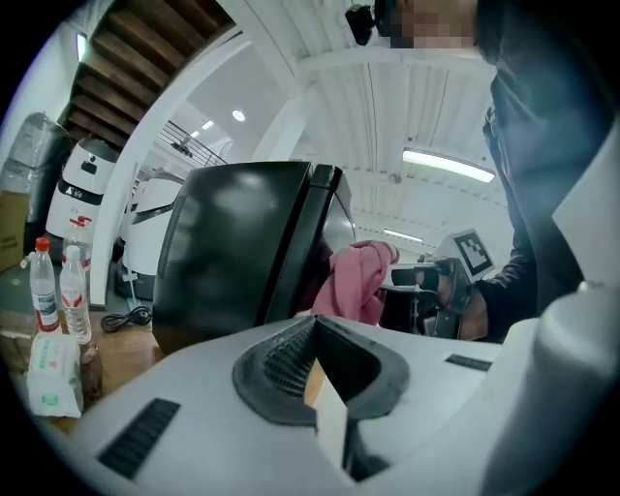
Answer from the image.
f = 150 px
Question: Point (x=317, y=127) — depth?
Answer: 1.59 m

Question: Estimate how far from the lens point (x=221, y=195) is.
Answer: 0.21 m

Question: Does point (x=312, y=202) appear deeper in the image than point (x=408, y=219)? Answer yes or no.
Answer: no

